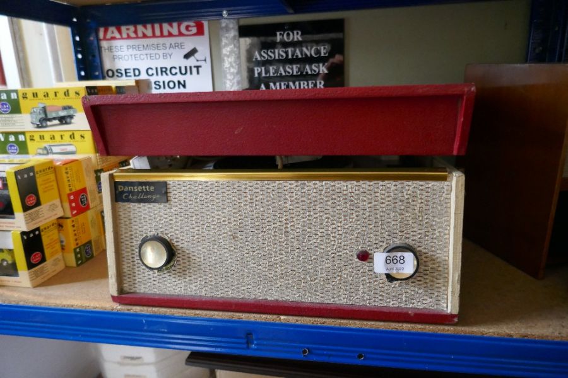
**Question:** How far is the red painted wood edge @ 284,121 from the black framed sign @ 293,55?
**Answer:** approximately 0.375m

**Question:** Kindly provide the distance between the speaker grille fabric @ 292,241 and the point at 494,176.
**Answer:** approximately 0.314m

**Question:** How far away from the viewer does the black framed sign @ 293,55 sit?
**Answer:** approximately 0.895m

